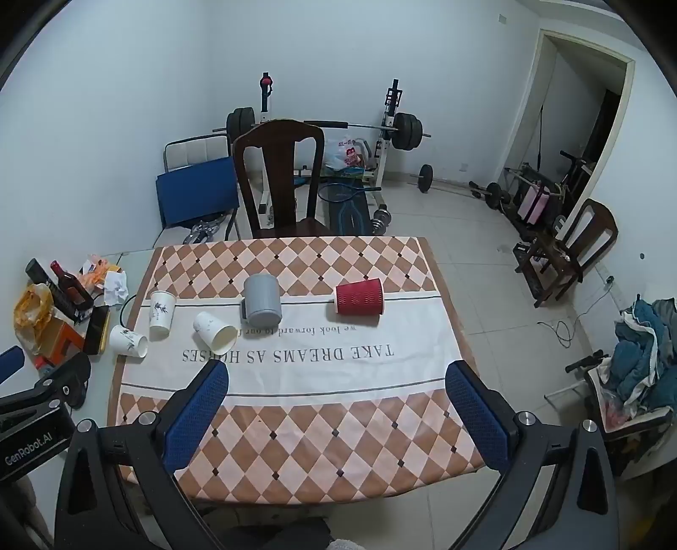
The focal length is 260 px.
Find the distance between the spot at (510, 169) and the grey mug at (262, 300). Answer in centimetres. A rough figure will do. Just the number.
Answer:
310
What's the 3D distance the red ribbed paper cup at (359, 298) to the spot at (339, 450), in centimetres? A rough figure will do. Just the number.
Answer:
32
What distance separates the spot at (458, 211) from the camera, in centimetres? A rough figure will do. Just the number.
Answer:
226
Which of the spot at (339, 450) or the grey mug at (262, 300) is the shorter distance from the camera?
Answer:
spot at (339, 450)
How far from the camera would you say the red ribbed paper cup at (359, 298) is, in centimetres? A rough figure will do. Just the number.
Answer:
56
